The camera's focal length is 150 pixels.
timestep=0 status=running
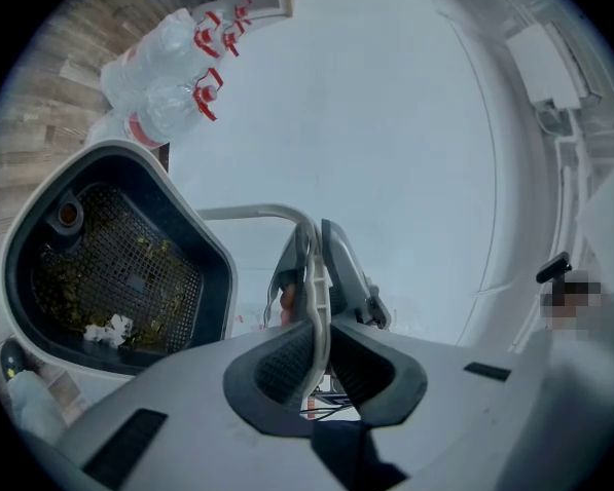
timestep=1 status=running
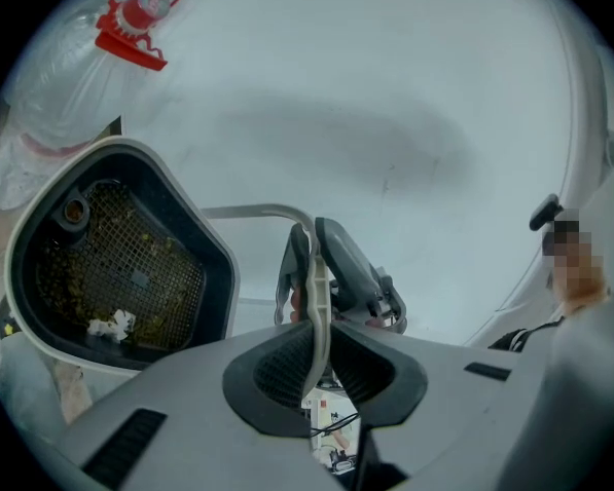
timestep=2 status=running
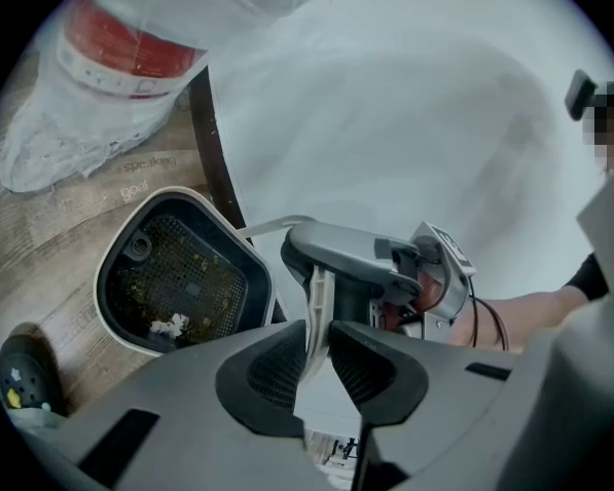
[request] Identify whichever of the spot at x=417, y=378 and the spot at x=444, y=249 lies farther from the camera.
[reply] the spot at x=444, y=249
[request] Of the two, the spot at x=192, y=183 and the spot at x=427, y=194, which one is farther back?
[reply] the spot at x=192, y=183
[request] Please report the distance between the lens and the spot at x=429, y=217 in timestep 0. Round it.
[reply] 67 centimeters
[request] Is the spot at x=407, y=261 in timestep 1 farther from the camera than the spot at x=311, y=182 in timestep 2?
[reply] yes
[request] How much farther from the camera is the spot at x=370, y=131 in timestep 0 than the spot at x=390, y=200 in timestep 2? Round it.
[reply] 33 centimeters
